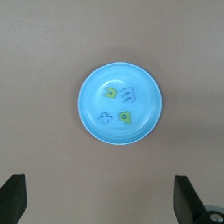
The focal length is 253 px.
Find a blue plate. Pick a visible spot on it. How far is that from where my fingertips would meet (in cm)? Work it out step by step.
Where the fingertips would meet: at (99, 190), depth ≈ 16.4 cm
Blue plate: at (143, 121), depth ≈ 62.7 cm
Ahead = object depth − fingertip depth = 62.7 − 16.4 = 46.3 cm
Right of the fingertips ≈ 7.9 cm
Down from the fingertips ≈ 0.4 cm
Distance = √(ahead² + right² + down²) = √(46.3² + 7.9² + 0.4²) = 47.0 cm
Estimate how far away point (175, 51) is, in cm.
61.5
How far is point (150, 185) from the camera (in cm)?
65.8
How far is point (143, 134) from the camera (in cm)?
61.5
